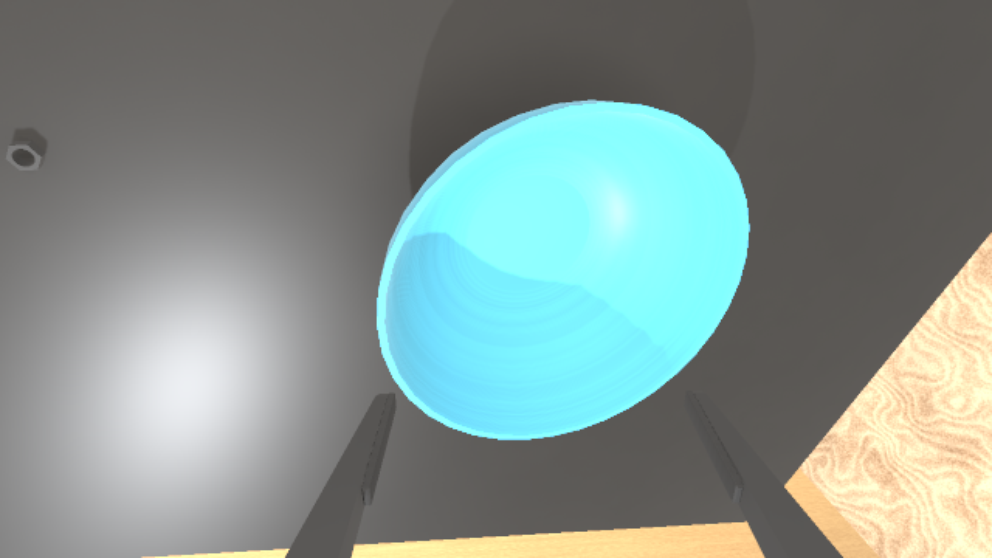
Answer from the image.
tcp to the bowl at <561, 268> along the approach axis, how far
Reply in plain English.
The gripper's remaining advance to be level with the bowl is 15.3 centimetres.
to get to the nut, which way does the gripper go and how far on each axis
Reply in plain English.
In gripper coordinates, the offset from the fingertips to the nut is 18.9 centimetres to the left, 4.6 centimetres up and 8.2 centimetres forward.
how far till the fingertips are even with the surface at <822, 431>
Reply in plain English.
Moving straight along its axis, the tool tip reaches the level of the surface at <822, 431> after 26.0 centimetres.
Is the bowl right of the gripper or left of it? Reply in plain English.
The side of the gripper that the bowl is on is the right.
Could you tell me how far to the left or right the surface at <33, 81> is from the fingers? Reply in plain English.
The lateral offset of the surface at <33, 81> from the gripper fingertips is 17.6 centimetres to the left.
